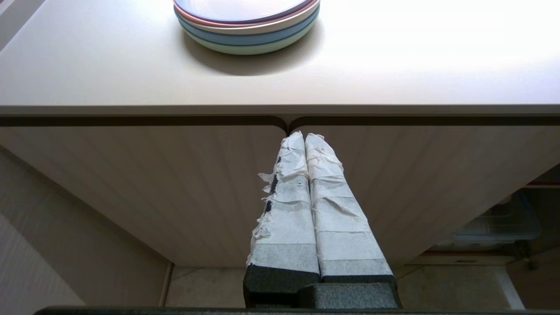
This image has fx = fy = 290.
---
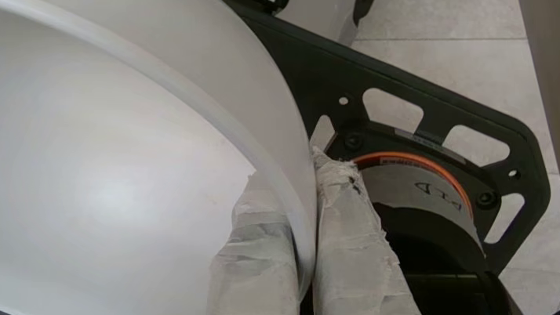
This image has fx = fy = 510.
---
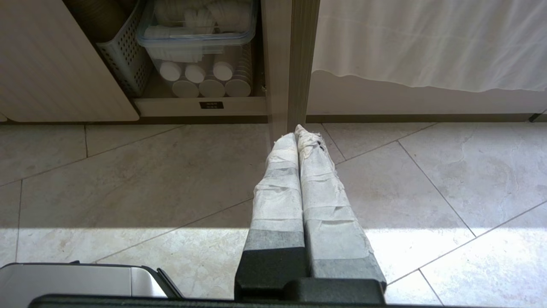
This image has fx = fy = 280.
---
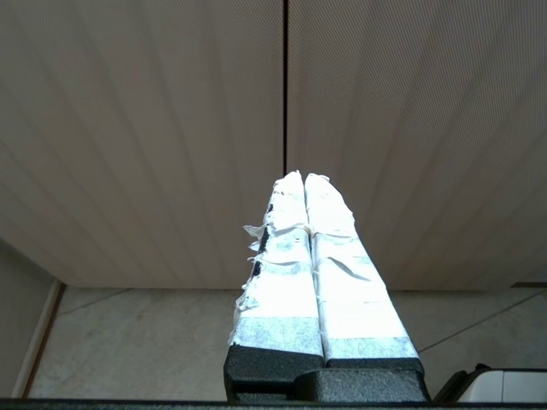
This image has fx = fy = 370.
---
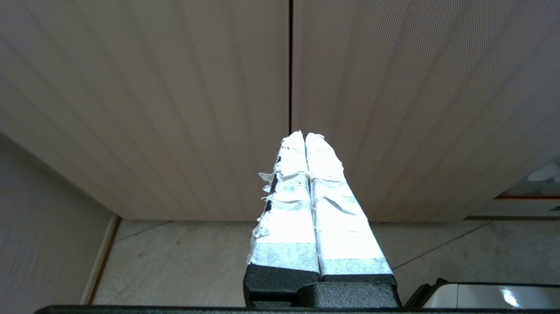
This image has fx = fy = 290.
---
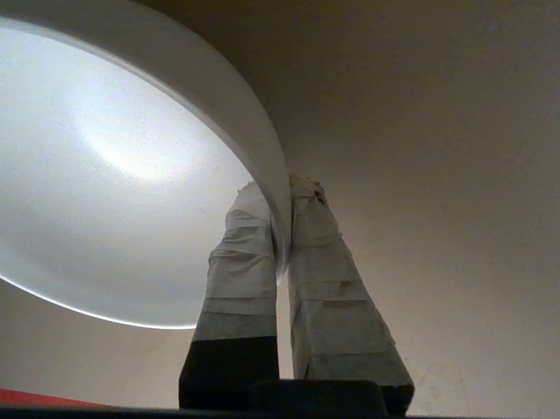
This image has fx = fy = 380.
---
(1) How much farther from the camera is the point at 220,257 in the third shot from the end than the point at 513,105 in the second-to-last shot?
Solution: 9.4 inches
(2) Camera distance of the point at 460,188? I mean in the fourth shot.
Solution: approximately 16.1 inches
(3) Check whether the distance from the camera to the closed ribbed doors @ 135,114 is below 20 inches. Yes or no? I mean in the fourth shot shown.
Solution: yes
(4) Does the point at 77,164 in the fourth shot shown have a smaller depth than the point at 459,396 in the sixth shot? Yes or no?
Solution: no
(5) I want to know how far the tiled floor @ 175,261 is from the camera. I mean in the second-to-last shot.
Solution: approximately 27.9 inches
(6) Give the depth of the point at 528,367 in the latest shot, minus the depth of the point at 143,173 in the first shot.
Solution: -6.5 inches
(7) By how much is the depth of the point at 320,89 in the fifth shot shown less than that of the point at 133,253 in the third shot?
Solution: 15.0 inches
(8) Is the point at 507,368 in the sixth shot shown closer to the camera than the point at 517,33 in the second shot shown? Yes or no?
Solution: yes
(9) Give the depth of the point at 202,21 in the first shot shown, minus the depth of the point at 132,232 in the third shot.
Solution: -16.0 inches
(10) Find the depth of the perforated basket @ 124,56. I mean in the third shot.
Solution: approximately 30.2 inches
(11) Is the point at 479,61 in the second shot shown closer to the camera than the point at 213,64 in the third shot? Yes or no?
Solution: no
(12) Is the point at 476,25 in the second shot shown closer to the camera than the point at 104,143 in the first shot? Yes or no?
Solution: no
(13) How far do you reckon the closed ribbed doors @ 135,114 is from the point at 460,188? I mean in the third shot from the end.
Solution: approximately 13.5 inches
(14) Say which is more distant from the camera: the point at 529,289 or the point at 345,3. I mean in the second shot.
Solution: the point at 529,289
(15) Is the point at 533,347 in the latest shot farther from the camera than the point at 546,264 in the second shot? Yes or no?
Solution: no
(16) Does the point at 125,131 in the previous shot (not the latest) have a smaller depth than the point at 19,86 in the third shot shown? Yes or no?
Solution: yes
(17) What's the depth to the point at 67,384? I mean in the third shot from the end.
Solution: approximately 26.2 inches
